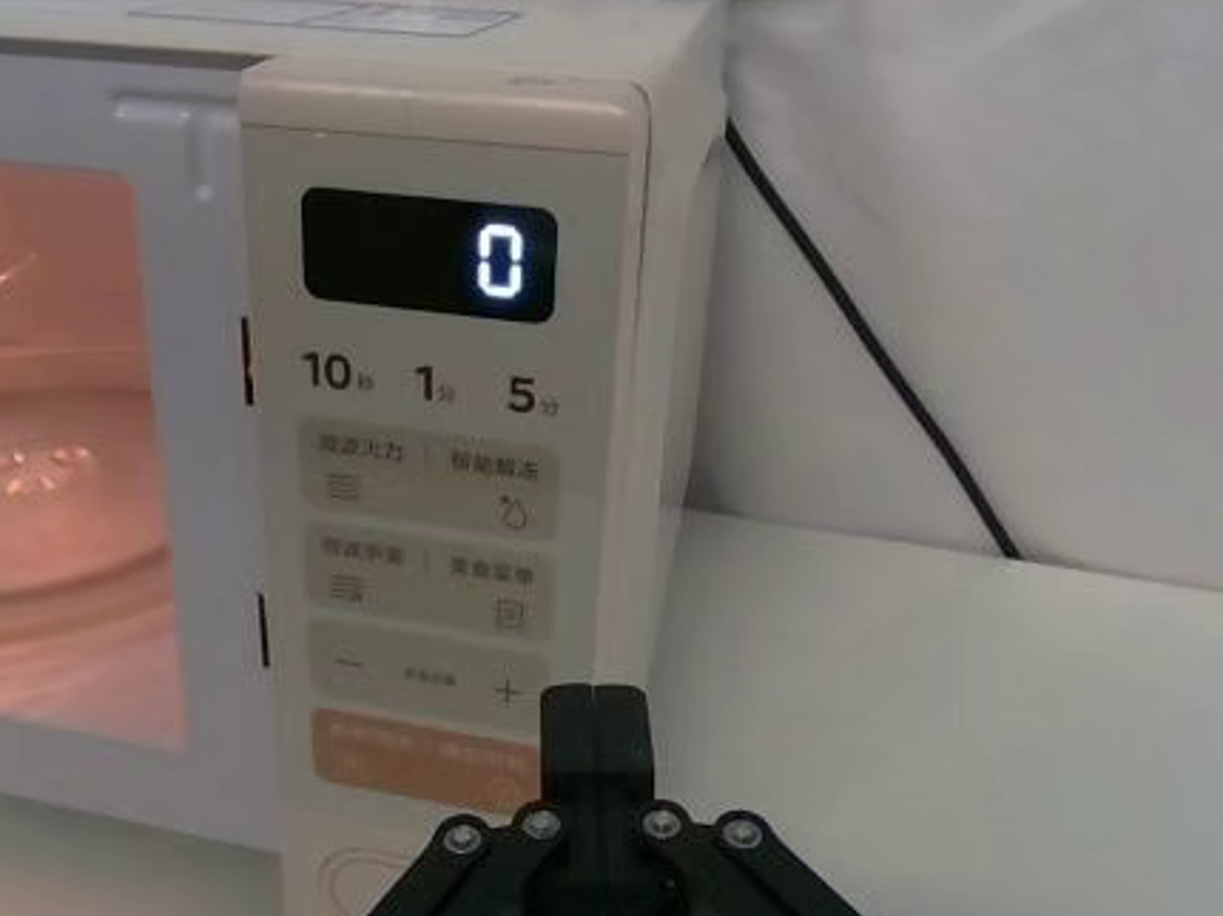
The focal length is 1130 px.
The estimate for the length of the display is 5.1 cm.
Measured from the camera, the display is 22.4 cm away.
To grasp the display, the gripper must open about 2.3 cm.
